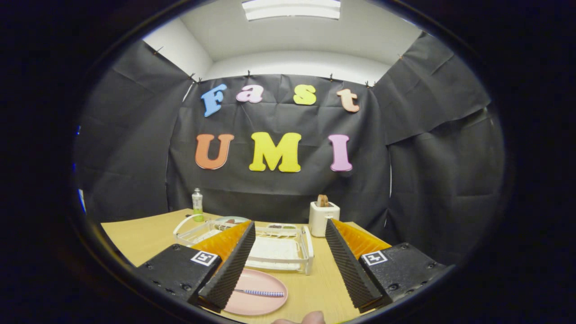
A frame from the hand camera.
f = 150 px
How far is the white dish rack near (x=279, y=252) from me, looking through this camera? (Unit: millimeters) Roughly is fine. Number only.

392

Of the small bottle near (x=197, y=203) and the pale green plate near (x=239, y=219), which one is farther from the camera?

pale green plate

closer one? the white toaster near (x=322, y=217) / the spot at (x=391, y=104)

white toaster near (x=322, y=217)

Find the depth of the spot at (x=404, y=169). (Unit: millimeters) Roughly is fine. Number only.

781

How far away from the viewer does the spot at (x=324, y=110) sit? (Unit: millimeters) Roughly is fine. Number only.

1054

Calculate the distance from the white toaster near (x=322, y=217) to the white dish rack near (x=279, y=252). (Unit: millimeters) Roughly is fine. Number only.

265

